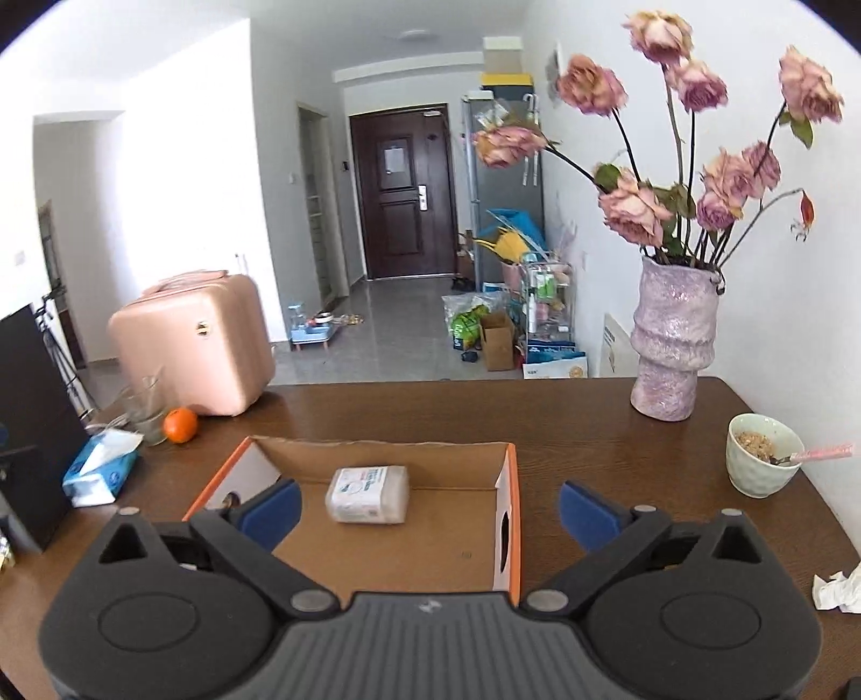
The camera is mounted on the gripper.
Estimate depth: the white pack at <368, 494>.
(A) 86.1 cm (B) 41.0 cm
B
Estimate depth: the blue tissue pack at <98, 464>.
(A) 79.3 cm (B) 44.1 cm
B
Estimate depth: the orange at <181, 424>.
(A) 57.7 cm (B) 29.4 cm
A
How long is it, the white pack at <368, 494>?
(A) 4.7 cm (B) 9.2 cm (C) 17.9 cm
B
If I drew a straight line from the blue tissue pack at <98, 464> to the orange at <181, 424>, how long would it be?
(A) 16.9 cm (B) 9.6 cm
A
